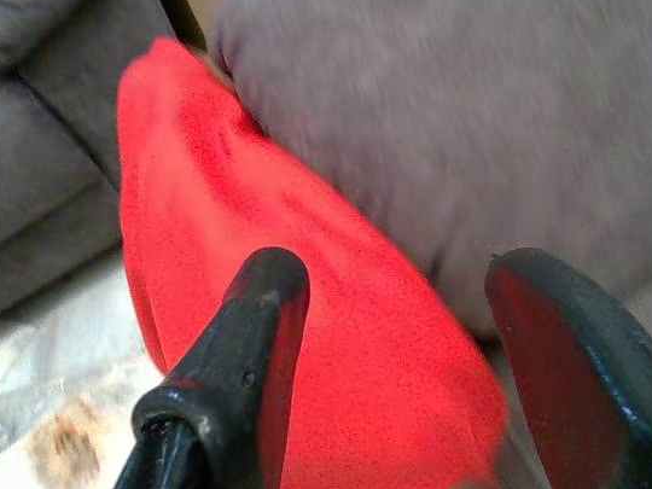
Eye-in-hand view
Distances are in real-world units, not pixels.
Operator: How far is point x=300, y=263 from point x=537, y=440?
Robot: Somewhere around 5.3 centimeters.
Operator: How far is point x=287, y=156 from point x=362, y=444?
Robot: Somewhere around 14.1 centimeters.
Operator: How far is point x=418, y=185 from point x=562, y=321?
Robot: Somewhere around 13.1 centimeters.
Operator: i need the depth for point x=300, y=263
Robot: Estimated at 9.9 centimeters.
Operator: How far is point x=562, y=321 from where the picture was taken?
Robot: About 7.4 centimeters.
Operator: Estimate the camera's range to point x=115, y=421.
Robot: Approximately 78.9 centimeters.
